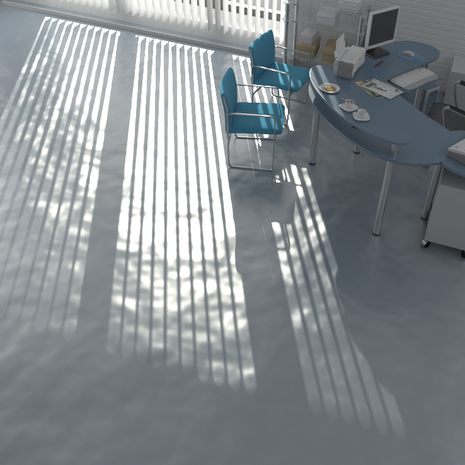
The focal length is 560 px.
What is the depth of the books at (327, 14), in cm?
590.5
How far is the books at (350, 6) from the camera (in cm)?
578.1
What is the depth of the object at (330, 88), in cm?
428.2
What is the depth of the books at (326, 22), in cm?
595.9
